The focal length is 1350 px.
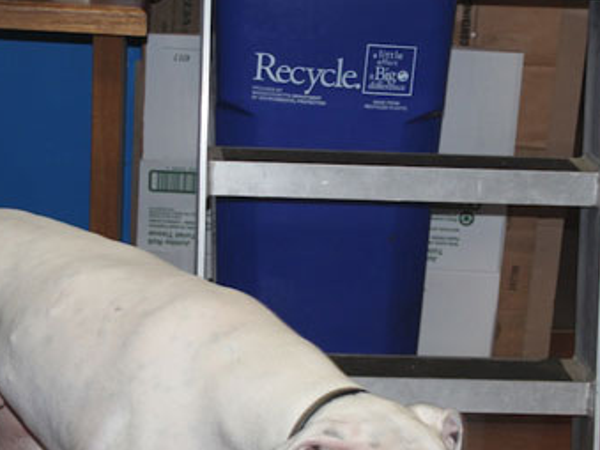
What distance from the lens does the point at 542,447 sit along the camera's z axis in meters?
3.00

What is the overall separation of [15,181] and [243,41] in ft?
2.95

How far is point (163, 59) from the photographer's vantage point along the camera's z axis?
3.02 meters

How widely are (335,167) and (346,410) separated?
2.87 ft

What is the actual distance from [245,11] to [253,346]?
42.4 inches

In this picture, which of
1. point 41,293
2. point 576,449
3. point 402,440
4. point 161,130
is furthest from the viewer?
point 161,130

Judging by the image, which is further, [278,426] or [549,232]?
[549,232]

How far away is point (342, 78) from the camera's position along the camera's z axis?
2.59 meters

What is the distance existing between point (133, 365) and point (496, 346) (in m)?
1.80

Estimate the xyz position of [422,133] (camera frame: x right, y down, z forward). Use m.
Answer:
(0.24, -0.18, 2.67)

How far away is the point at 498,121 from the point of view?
306 cm

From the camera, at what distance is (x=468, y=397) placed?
7.68 feet

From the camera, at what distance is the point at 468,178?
2.33m

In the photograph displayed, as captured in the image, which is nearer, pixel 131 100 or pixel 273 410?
pixel 273 410

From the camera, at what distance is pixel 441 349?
319 cm

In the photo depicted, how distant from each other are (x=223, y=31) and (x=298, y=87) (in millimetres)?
177

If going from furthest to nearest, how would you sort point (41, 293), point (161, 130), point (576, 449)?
point (161, 130)
point (576, 449)
point (41, 293)

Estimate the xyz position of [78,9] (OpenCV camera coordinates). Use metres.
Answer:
(-0.38, -0.37, 2.33)

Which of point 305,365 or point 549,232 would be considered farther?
point 549,232

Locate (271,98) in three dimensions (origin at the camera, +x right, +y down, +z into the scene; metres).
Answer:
(-0.05, -0.24, 2.60)

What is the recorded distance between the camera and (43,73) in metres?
3.14

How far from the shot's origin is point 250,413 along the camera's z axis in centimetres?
154

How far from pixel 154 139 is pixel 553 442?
1131mm
